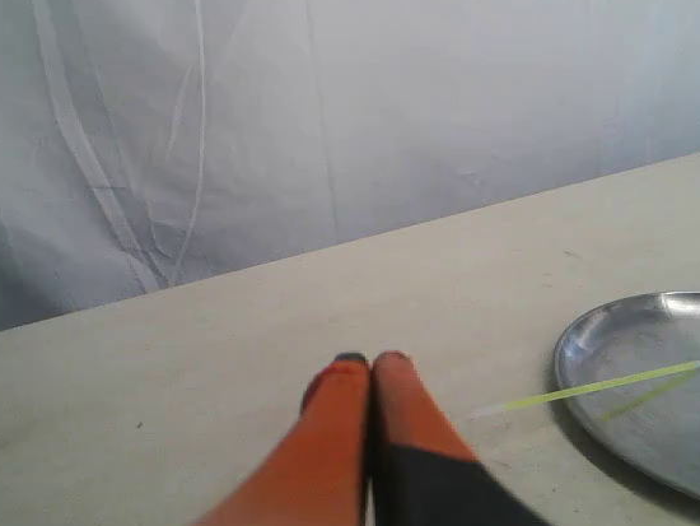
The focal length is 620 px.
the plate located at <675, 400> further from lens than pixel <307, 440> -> yes
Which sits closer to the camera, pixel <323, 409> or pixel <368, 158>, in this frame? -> pixel <323, 409>
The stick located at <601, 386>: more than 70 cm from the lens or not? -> no
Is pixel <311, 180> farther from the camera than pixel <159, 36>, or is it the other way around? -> pixel <311, 180>
